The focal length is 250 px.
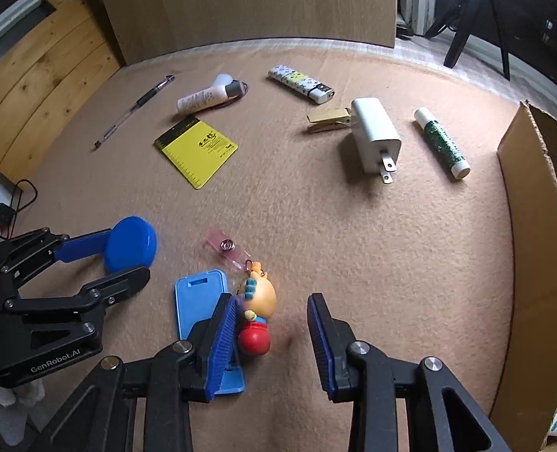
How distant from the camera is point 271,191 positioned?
17.6 centimetres

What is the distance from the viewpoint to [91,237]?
0.159m

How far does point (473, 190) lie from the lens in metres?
0.148

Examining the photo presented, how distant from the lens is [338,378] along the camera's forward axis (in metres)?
0.065

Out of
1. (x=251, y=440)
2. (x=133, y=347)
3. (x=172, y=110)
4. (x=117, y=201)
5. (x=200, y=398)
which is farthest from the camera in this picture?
(x=172, y=110)

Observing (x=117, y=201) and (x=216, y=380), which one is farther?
(x=117, y=201)

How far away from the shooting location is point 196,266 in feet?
0.528

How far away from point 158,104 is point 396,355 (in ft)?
1.177

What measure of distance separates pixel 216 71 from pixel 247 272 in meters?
0.273

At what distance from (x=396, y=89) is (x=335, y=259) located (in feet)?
0.638

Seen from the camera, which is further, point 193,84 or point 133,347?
point 193,84

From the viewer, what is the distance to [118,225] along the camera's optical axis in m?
0.171

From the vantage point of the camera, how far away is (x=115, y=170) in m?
0.228

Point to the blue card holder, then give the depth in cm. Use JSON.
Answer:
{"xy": [198, 298], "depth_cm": 14.6}

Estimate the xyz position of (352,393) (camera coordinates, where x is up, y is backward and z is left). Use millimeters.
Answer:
(-52, -62, -24)

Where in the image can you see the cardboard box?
(535, 239)

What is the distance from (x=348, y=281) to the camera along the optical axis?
140 millimetres

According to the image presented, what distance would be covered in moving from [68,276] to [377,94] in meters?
0.361

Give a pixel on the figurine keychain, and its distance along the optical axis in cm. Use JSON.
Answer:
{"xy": [258, 313], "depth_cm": 12.4}

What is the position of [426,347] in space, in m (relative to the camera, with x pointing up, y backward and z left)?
(-0.070, -0.113, -0.088)
